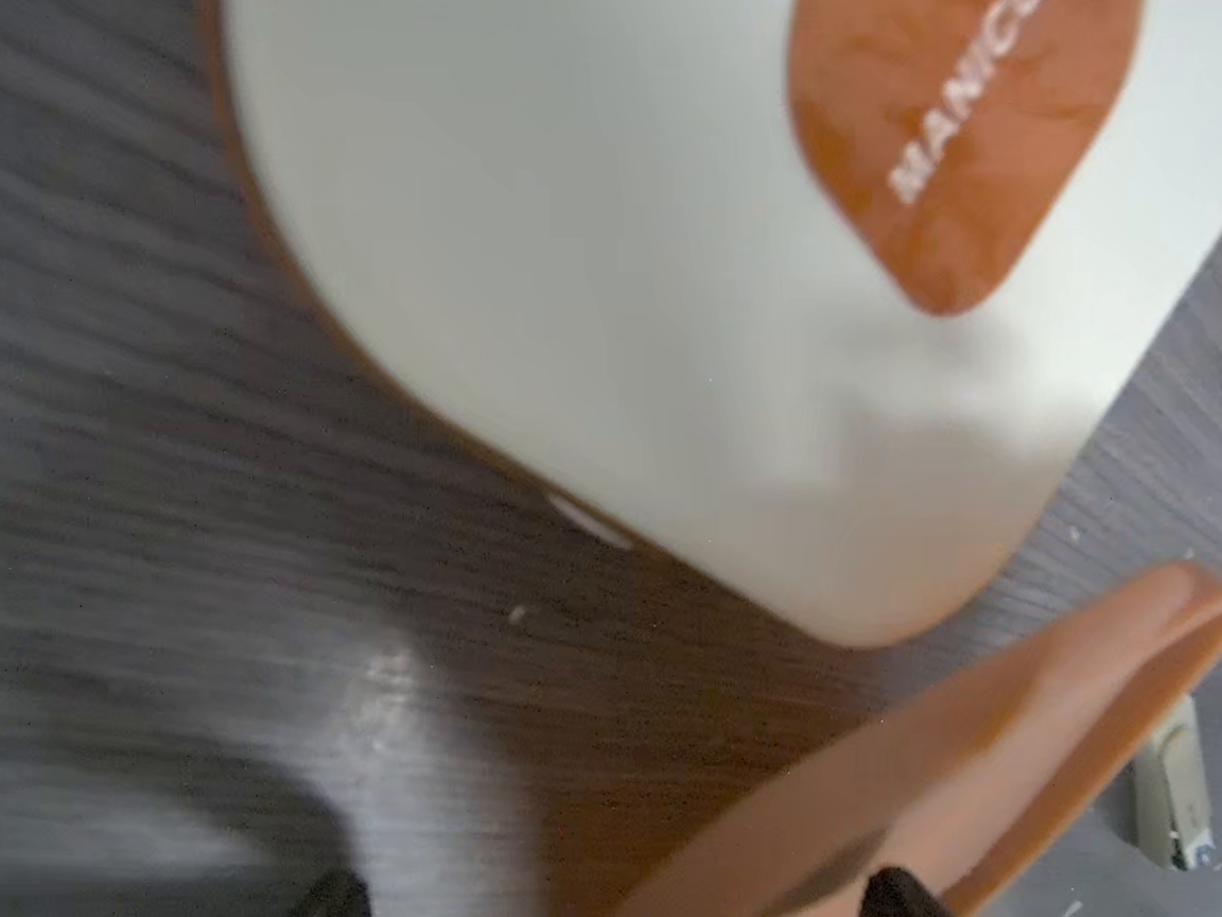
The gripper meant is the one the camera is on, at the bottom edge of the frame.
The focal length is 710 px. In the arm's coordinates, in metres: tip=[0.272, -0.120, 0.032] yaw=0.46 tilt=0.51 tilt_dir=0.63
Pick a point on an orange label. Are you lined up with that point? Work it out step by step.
Orange label: pixel (969, 6)
Where the gripper would land: (541, 815)
Offset right in the picture ≈ 0.032 m
Offset up in the picture ≈ 0.098 m
Picture right, in the arm's axes = (cos(yaw), sin(yaw)) = (cos(0.46), sin(0.46)) = (0.896, 0.444)
Picture up, in the arm's axes = (-sin(yaw), cos(yaw)) = (-0.444, 0.896)
Move = offset right × picture right + offset up × picture up = 0.032 × (0.896, 0.444) + 0.098 × (-0.444, 0.896) = (-0.015, 0.102) m
Target = tip + move = (0.272, -0.120) + (-0.015, 0.102) = (0.257, -0.018) m
Distance to move = √((-0.015)² + 0.102²) = 0.103 m
Lined up (within 0.02 m)? 0.103 ≥ 0.02, so no
